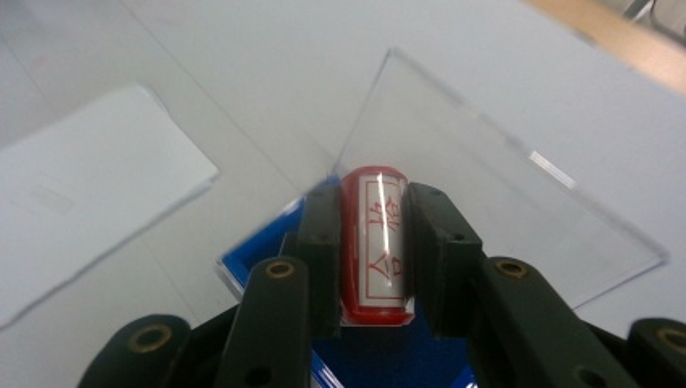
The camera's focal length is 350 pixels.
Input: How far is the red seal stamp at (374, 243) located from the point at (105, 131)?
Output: Around 0.230 m.
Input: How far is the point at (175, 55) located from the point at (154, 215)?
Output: Around 0.141 m.
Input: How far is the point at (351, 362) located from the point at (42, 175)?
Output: Around 0.221 m.
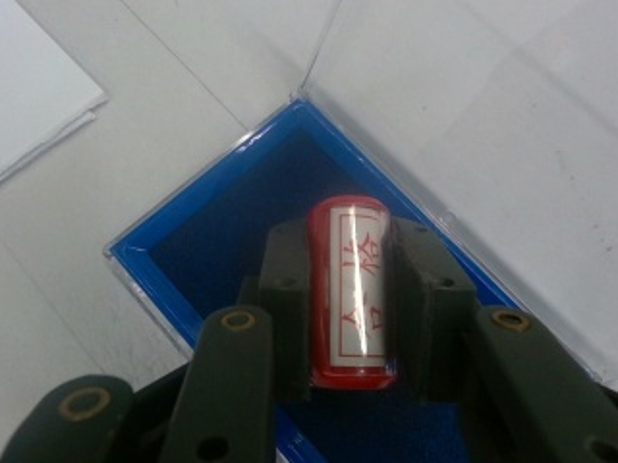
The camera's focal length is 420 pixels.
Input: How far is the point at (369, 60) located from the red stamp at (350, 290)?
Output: Around 0.116 m.
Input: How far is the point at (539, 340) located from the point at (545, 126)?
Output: Around 0.133 m.
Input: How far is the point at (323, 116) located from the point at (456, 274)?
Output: Around 0.083 m.
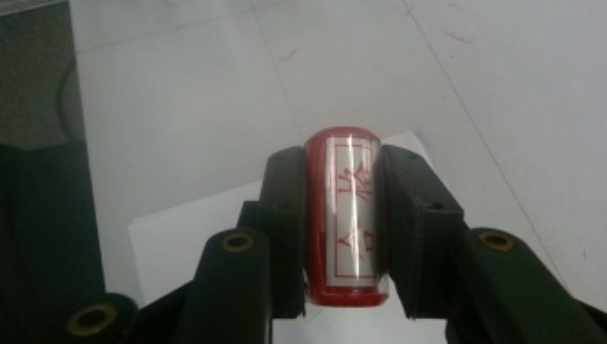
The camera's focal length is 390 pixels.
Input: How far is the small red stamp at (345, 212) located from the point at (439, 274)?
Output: Around 0.025 m.
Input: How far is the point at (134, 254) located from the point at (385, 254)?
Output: Around 0.132 m.
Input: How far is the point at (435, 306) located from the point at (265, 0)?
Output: Around 0.215 m.
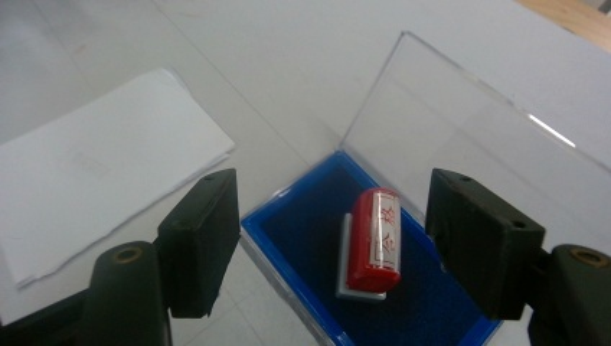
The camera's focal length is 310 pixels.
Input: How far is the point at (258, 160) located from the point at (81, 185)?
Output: Around 0.119 m.
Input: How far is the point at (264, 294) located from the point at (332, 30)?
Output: Around 0.240 m.
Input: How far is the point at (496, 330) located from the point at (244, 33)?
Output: Around 0.297 m.
